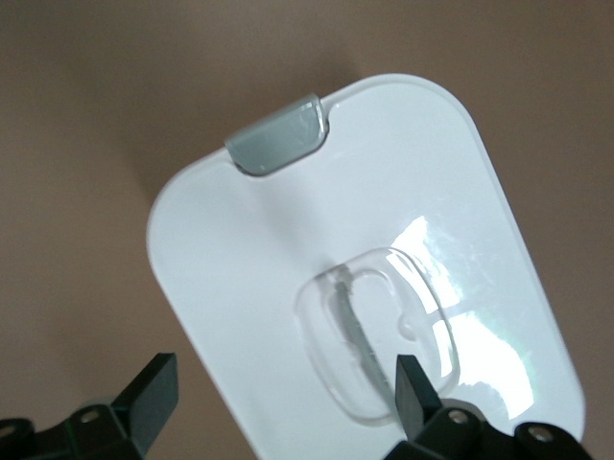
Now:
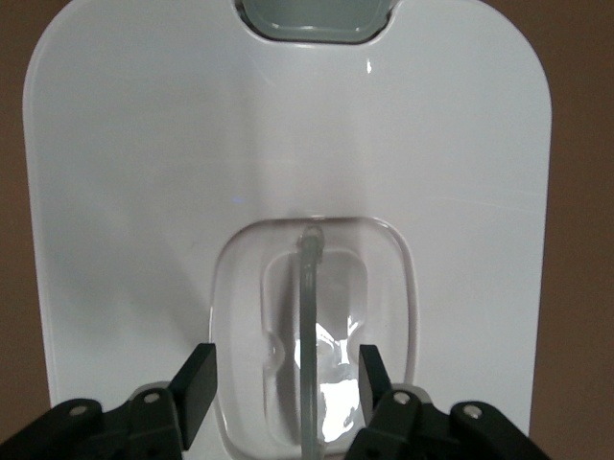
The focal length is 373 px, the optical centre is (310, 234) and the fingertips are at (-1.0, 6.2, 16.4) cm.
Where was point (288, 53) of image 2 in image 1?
[279, 177]
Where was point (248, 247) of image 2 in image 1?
[309, 297]
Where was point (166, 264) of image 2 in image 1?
[268, 327]
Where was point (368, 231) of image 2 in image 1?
[377, 254]
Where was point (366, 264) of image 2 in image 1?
[385, 275]
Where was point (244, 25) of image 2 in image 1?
[246, 176]
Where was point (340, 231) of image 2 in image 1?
[359, 263]
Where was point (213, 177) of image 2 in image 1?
[271, 267]
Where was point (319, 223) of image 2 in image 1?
[345, 265]
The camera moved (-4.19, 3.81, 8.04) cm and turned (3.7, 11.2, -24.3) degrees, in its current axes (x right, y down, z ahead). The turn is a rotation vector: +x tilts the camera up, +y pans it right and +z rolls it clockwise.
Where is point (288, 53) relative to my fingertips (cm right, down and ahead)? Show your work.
Match in image 1: (279, 177)
Lens distortion: small
Corrected for the turn = (279, 177) rotated by (-3.7, -11.2, 24.3) degrees = (228, 176)
Shift in y = 176 − 53 = 123 px
Pixels from centre = 176 − 234 = -58 px
Depth = (focal length × move down − pixels from centre × move ahead) ÷ shift = (373 × 3.81 − (-58) × 8.04) ÷ 123 = (1421.13 − (-466.32)) ÷ 123 = 1887.45 ÷ 123 = 15.3 cm
Right of the camera = (x − centre x) × depth ÷ focal length = (288 − 310) × 15.3 ÷ 373 = -0.9 cm
Down from the camera = (y − centre y) × depth ÷ focal length = (53 − 234) × 15.3 ÷ 373 = -7.4 cm
Offset = (right, down, depth) − fingertips = (-0.9, -7.4, 15.3) − (-1.0, 6.2, 16.4) = (0.1, -13.6, -1.1) cm
Between the fingers? no
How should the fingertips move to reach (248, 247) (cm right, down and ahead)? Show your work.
Match in image 1: (309, 297)
Lens distortion: small
Corrected for the turn = (309, 297) rotated by (-3.7, -11.2, 24.3) degrees = (204, 302)
Shift in y = 302 − 247 = 55 px
Pixels from centre = 302 − 234 = 68 px
Depth = (focal length × move down − pixels from centre × move ahead) ÷ shift = (373 × 3.81 − 68 × 8.04) ÷ 55 = (1421.13 − 546.72) ÷ 55 = 874.41 ÷ 55 = 15.9 cm
Right of the camera = (x − centre x) × depth ÷ focal length = (248 − 310) × 15.9 ÷ 373 = -2.6 cm
Down from the camera = (y − centre y) × depth ÷ focal length = (247 − 234) × 15.9 ÷ 373 = 0.6 cm
Offset = (right, down, depth) − fingertips = (-2.6, 0.6, 15.9) − (-1.0, 6.2, 16.4) = (-1.6, -5.6, -0.5) cm
Between the fingers? no
